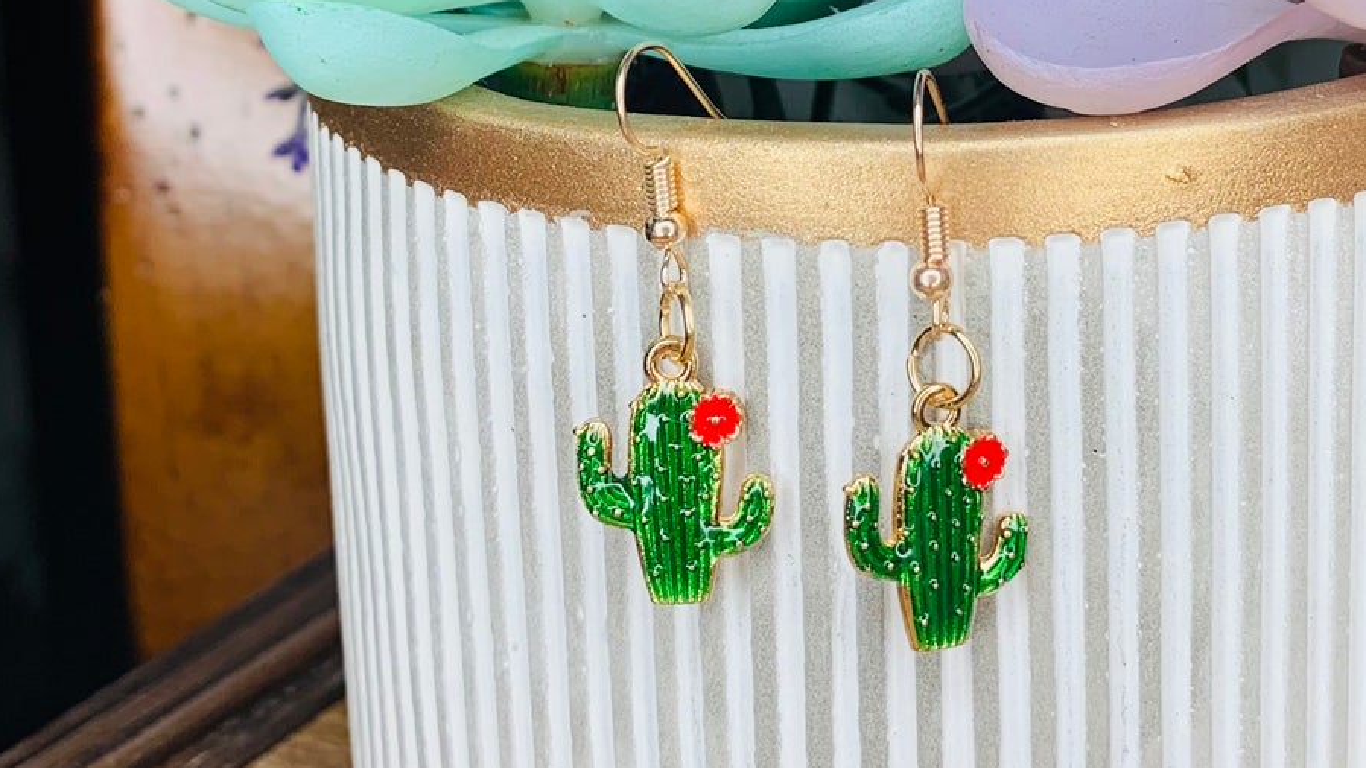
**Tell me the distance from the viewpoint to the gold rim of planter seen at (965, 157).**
About 283 mm.

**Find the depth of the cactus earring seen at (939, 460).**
About 282 mm.

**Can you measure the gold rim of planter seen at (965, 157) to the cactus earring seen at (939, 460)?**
About 25 mm.

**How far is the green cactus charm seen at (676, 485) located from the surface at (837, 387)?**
About 16 mm.

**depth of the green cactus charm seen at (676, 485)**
About 286 mm.

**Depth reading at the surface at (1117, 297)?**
About 286 mm.

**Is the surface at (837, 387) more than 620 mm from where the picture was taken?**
No.

